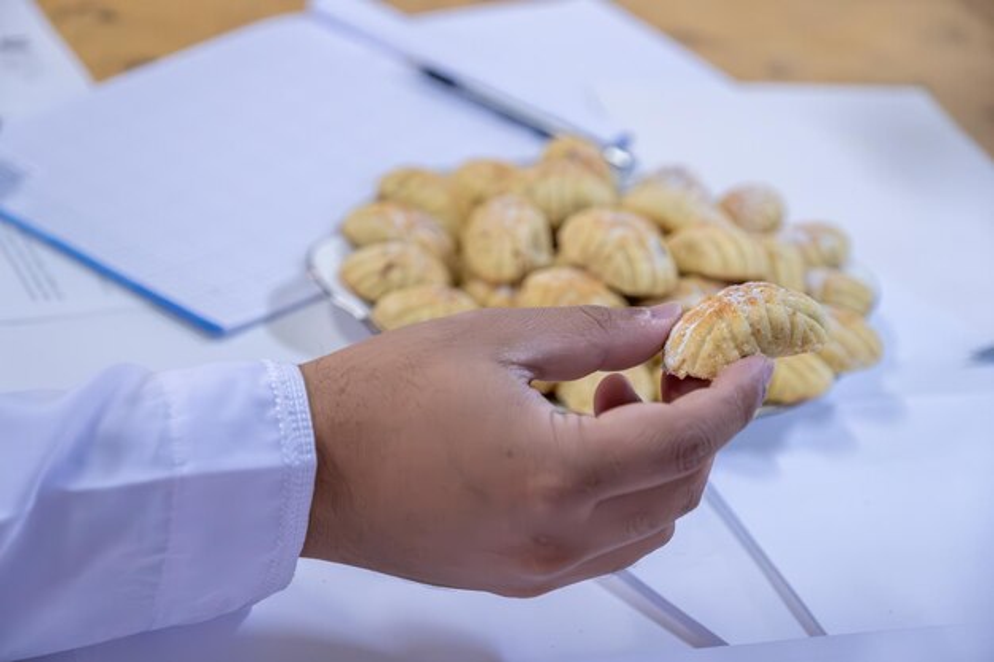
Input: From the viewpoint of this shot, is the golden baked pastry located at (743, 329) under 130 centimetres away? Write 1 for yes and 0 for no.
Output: 1
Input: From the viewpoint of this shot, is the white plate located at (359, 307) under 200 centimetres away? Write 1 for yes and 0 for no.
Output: 1
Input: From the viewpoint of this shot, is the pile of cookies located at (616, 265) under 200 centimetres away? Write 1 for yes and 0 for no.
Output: 1
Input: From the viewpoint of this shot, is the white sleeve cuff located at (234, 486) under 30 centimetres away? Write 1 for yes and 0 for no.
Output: 0
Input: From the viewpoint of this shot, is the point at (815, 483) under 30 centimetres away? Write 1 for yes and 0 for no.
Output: 0
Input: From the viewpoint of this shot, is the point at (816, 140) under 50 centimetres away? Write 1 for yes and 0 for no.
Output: 0
